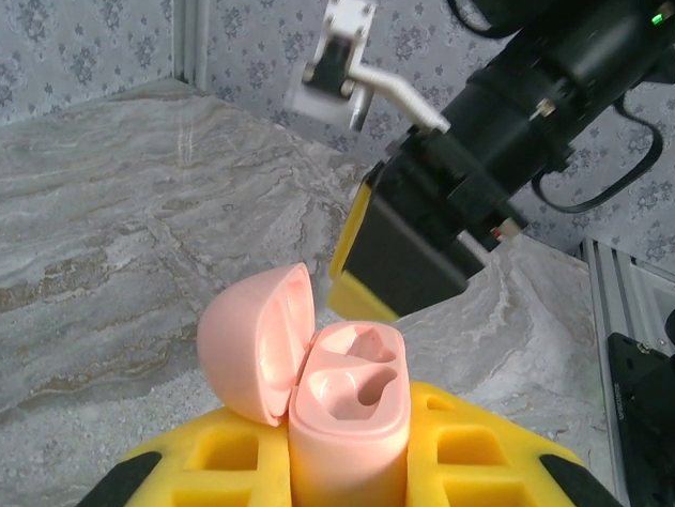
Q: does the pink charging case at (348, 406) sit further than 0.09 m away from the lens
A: No
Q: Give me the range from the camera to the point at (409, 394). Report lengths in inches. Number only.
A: 2.8
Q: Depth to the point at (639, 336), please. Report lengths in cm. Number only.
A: 48.9
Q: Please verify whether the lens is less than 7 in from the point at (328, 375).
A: Yes
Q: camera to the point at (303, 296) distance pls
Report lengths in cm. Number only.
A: 9.2
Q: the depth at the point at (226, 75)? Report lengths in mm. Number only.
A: 747
